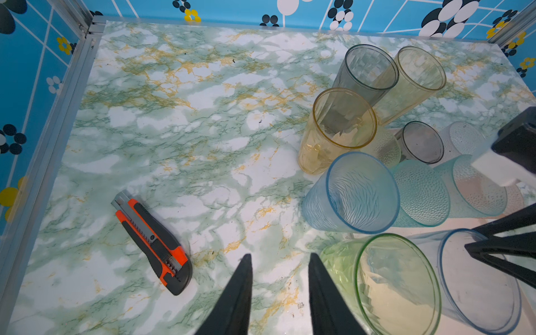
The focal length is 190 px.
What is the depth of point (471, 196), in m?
0.245
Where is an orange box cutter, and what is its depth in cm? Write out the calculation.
Pixel: (159, 244)
Opposite edges: (121, 191), (186, 285)
Size in the image = sqrt((186 - 121)^2 + (285 - 191)^2) = 114 px
Real size ≈ 16.5 cm
Distance from the camera = focal length * real size / size in the image = 190 * 16.5 / 114 = 27.5 cm
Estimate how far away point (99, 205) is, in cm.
28.3
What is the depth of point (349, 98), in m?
0.255
